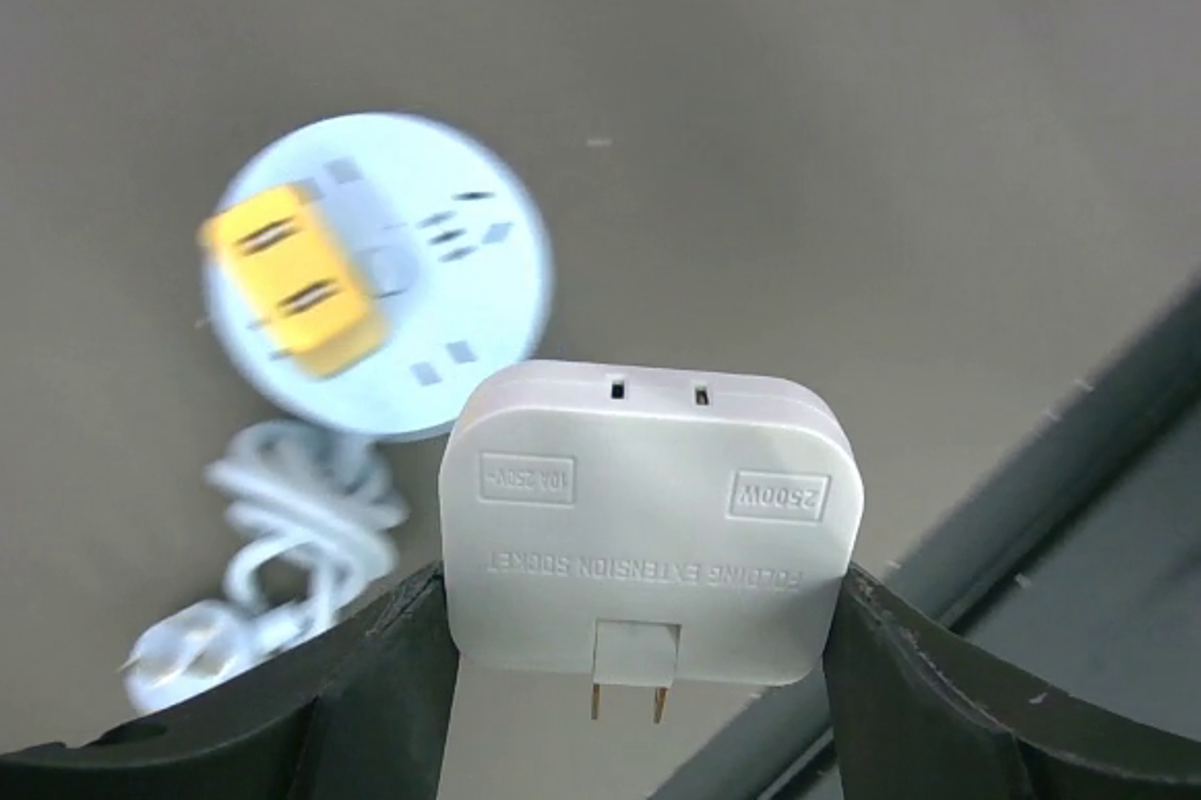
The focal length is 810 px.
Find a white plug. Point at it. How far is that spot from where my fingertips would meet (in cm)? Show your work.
Where the fingertips would meet: at (640, 583), depth ≈ 14.9 cm
White plug: at (650, 528), depth ≈ 12.0 cm
Ahead = object depth - fingertip depth = 12.0 - 14.9 = -2.9 cm
Right of the fingertips ≈ 0.1 cm
Down from the fingertips ≈ -1.2 cm
Total distance = sqrt(ahead^2 + right^2 + down^2) = sqrt((-2.9)^2 + 0.1^2 + (-1.2)^2) = 3.1 cm
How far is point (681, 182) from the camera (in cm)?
29.7
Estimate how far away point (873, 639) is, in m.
0.111
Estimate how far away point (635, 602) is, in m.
0.128
